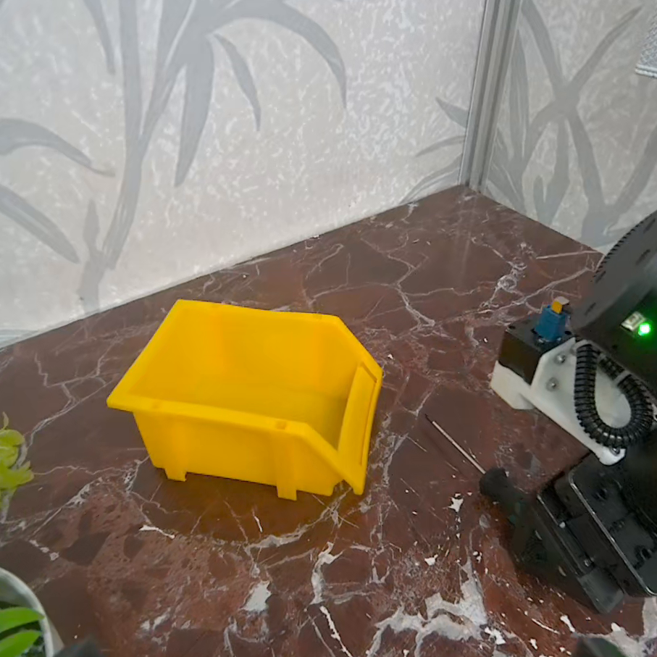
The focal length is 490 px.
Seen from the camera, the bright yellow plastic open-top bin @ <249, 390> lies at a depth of 44.8 centimeters.
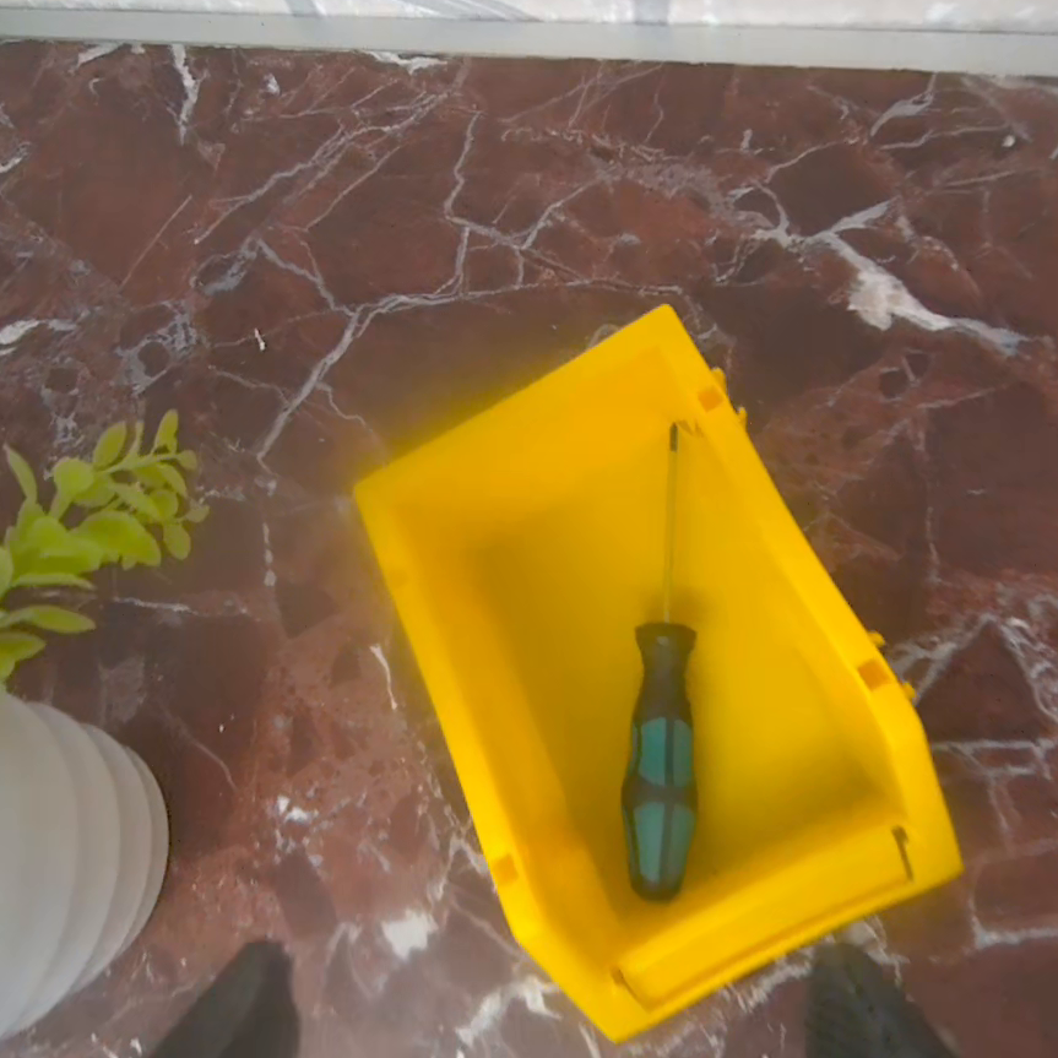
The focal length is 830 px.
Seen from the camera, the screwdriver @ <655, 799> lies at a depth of 27.5 centimeters.
